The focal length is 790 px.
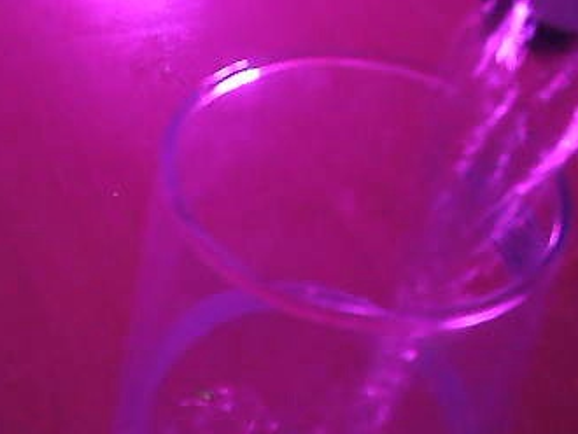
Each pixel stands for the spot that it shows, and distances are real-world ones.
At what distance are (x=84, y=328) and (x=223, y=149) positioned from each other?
0.140 meters

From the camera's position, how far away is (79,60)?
48.8 centimetres

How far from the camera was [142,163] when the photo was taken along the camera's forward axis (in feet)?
1.412

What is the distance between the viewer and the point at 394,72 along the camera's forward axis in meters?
0.515

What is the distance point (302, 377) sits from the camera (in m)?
0.343

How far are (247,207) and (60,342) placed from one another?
0.407 ft

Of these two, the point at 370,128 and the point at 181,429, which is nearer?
the point at 181,429

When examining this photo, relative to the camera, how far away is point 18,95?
459 millimetres

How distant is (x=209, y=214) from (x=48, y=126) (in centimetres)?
11.2

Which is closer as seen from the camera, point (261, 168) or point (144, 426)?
point (144, 426)

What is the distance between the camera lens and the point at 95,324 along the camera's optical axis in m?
0.353

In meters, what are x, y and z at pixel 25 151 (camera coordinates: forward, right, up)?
(0.427, -0.144, 0.036)

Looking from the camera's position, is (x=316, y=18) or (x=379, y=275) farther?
(x=316, y=18)

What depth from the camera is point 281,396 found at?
33.6cm

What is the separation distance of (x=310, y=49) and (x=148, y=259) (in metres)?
0.208

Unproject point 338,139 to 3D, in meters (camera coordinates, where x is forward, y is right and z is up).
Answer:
(0.463, 0.029, 0.045)

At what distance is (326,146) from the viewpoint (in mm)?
458

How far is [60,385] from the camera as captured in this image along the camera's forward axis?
0.330 m

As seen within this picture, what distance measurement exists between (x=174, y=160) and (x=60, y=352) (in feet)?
0.445

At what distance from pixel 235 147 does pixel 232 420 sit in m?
0.174

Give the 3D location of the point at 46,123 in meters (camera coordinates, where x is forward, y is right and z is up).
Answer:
(0.445, -0.138, 0.053)
